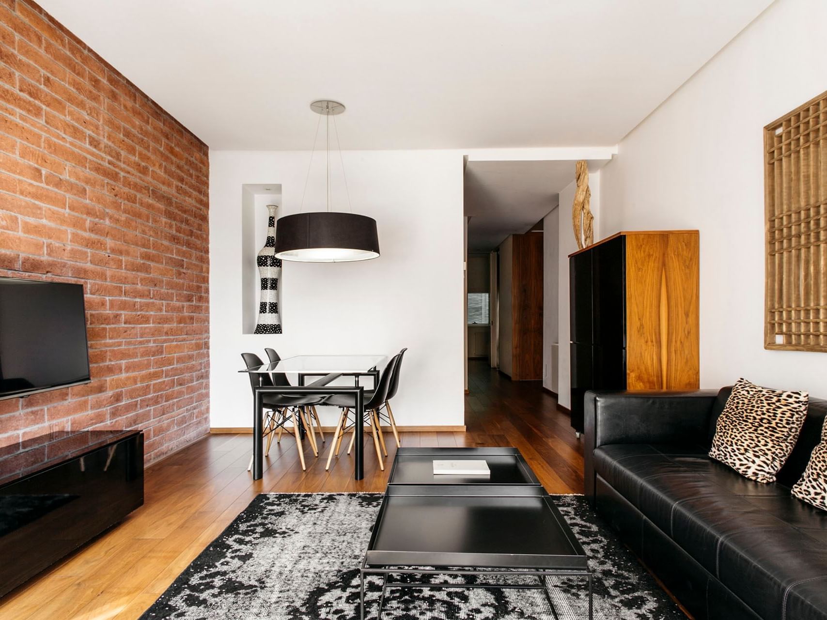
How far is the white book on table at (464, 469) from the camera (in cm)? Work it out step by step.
Opposite edges: (433, 468), (489, 468)
Physical span ≈ 26.5 cm
Span in the image = 489 - 433 = 56 px
Focal length ≈ 500 px
Distance from the camera = focal length · physical span / span in the image = 500 · 26.5 / 56 = 236.6 cm
